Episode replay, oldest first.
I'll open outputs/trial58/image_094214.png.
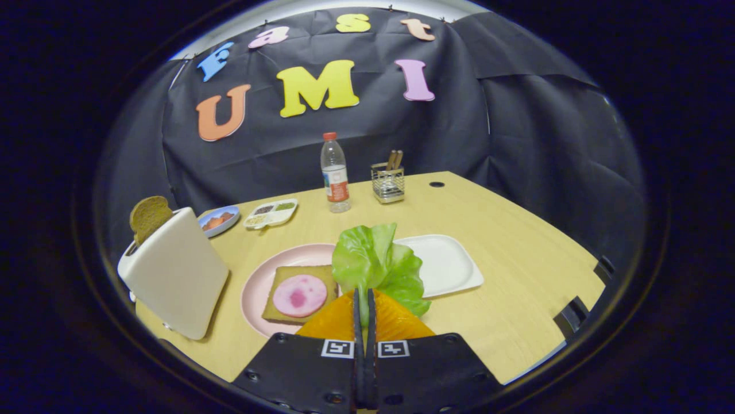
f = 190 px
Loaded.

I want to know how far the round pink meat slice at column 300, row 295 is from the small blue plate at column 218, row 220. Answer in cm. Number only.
46.7
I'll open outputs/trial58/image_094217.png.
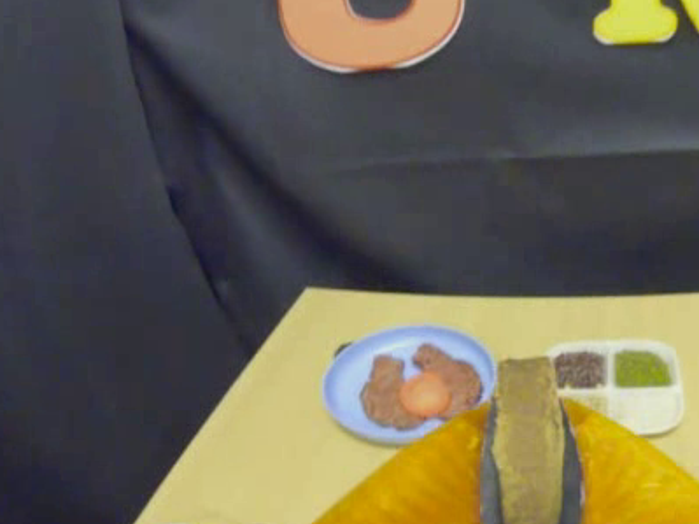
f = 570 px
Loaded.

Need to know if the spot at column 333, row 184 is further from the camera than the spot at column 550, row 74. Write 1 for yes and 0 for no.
1
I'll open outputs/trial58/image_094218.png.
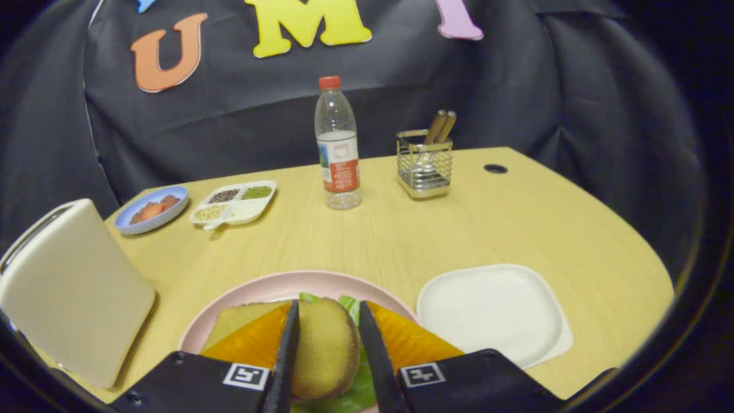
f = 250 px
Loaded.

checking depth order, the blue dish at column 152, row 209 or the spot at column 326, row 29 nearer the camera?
blue dish at column 152, row 209
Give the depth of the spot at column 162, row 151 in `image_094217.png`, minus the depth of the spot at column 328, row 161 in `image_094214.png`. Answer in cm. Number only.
46.8
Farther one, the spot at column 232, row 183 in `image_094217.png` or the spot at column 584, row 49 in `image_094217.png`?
spot at column 232, row 183 in `image_094217.png`
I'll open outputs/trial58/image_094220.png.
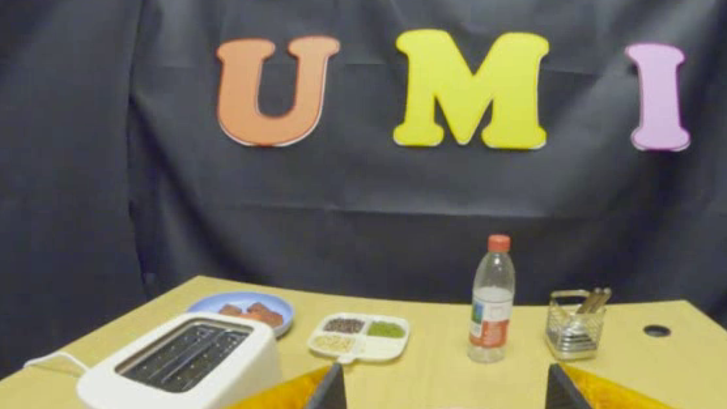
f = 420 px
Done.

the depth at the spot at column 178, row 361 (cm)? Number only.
31.3
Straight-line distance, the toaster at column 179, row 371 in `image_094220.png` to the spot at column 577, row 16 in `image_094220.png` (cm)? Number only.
108.2
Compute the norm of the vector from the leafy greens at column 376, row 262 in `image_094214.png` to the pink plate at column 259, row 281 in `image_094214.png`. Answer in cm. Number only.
21.2
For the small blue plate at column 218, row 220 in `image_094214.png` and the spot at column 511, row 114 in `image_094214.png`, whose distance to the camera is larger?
spot at column 511, row 114 in `image_094214.png`
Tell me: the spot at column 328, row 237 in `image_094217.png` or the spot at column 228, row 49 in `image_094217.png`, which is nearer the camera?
spot at column 228, row 49 in `image_094217.png`
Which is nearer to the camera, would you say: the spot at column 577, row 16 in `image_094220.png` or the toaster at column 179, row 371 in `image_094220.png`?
toaster at column 179, row 371 in `image_094220.png`
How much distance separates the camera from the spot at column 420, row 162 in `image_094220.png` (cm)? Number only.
94.6
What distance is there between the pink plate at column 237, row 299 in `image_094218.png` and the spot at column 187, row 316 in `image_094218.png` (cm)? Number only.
7.8
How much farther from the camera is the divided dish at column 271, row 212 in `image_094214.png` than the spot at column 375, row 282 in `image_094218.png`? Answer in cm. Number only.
21.2
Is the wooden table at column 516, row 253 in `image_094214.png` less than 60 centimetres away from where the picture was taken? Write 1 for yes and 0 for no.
1
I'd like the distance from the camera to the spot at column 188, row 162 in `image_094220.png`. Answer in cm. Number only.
99.8
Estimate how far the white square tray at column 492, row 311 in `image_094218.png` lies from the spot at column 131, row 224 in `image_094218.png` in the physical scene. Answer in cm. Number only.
64.2
